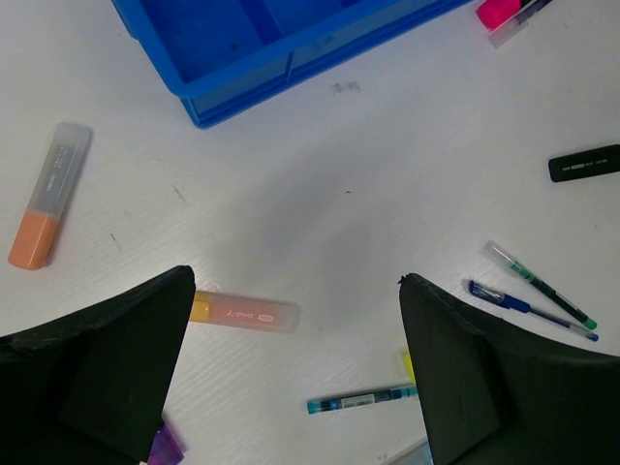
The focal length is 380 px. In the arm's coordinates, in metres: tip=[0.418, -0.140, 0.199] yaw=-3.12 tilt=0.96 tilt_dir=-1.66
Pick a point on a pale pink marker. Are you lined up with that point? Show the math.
Pale pink marker: pixel (216, 309)
Where the gripper would land, going straight down: (270, 268)
Error right in the image: about -0.045 m
Error up in the image: about -0.033 m
Image right, in the arm's axes = (cos(yaw), sin(yaw)) = (cos(-3.12), sin(-3.12)) = (-1.000, -0.022)
Image up, in the arm's axes = (-sin(yaw), cos(yaw)) = (0.022, -1.000)
Move = error right * image right + error up * image up = -0.045 * (-1.000, -0.022) + (-0.033) * (0.022, -1.000) = (0.044, 0.034) m
Target = tip + move = (0.418, -0.140) + (0.044, 0.034) = (0.462, -0.106) m
Distance to move = sqrt(0.044^2 + 0.034^2) = 0.056 m
Lined up (within 0.02 m)? 0.056 >= 0.02, so no
